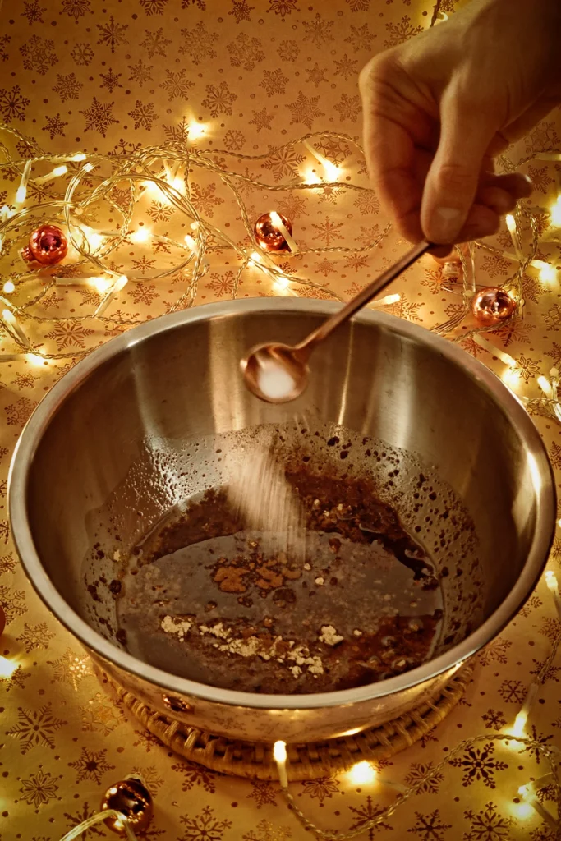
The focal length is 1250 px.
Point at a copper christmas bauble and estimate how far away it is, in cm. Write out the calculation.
Position in the image: (129, 804)
Endpoints: (124, 779), (133, 829)
Size in the image = √((133 − 124)² + (829 − 779)²) = 51 px
Real size ≈ 1.9 cm
Distance from the camera = focal length × real size ÷ size in the image = 1250 × 1.9 ÷ 51 = 46.6 cm
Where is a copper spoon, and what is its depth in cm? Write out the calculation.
Position in the image: (291, 360)
Endpoints: (250, 391), (429, 243)
Size in the image = √((429 − 250)² + (391 − 243)²) = 232 px
Real size ≈ 10.2 cm
Distance from the camera = focal length × real size ÷ size in the image = 1250 × 10.2 ÷ 232 = 55.0 cm
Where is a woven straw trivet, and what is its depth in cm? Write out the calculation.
Position in the image: (298, 754)
Endpoints: (146, 728), (454, 705)
Size in the image = √((454 − 146)² + (728 − 705)²) = 309 px
Real size ≈ 12.1 cm
Distance from the camera = focal length × real size ÷ size in the image = 1250 × 12.1 ÷ 309 = 48.9 cm
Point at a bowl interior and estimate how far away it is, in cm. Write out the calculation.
Position in the image: (352, 389)
Endpoints: (20, 448), (546, 461)
Size in the image = √((546 − 20)² + (461 − 448)²) = 526 px
Real size ≈ 23.9 cm
Distance from the camera = focal length × real size ÷ size in the image = 1250 × 23.9 ÷ 526 = 56.8 cm
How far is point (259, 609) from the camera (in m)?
0.539
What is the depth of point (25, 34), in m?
0.710
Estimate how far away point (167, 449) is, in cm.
59.7
